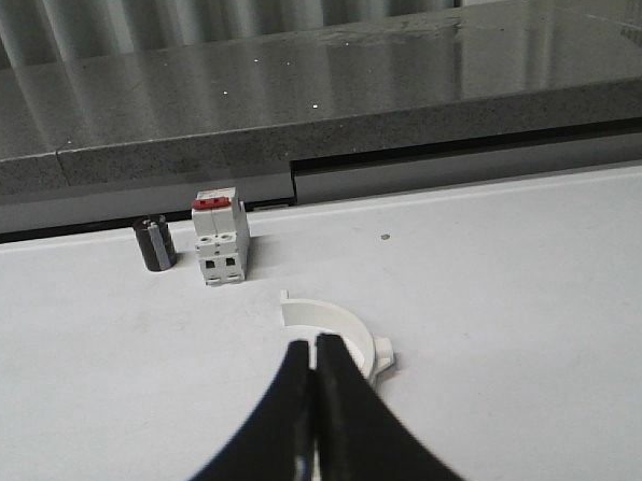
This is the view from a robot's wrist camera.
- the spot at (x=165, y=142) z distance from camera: 51.8 centimeters.
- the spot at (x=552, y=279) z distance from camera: 41.5 centimeters.
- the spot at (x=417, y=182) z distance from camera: 57.1 centimeters.
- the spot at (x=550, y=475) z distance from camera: 27.6 centimeters.
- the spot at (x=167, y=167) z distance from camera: 53.2 centimeters.
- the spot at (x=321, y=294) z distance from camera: 43.2 centimeters.
